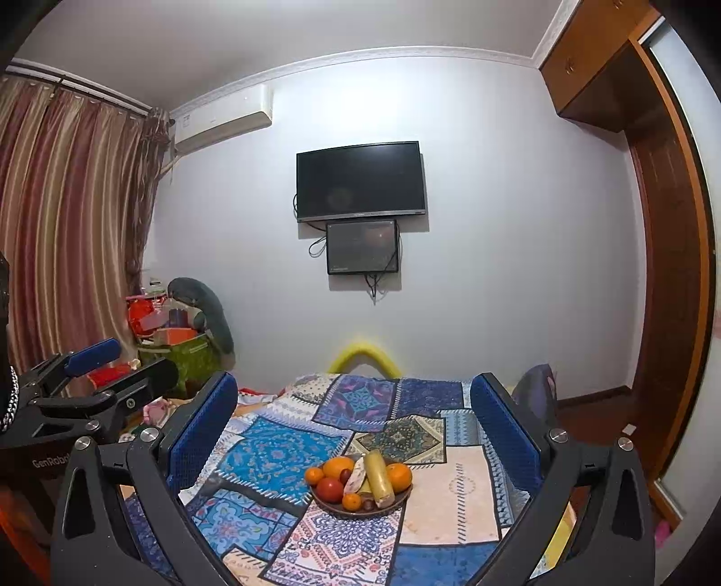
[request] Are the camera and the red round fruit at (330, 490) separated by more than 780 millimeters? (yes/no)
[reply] no
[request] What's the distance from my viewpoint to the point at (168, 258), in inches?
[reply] around 72.5 inches
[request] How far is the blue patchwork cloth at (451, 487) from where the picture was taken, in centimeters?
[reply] around 42.5 centimeters
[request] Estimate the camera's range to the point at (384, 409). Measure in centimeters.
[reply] around 77.5 centimeters
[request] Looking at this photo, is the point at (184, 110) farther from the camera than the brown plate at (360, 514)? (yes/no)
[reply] yes
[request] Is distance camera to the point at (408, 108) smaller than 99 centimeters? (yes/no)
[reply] no
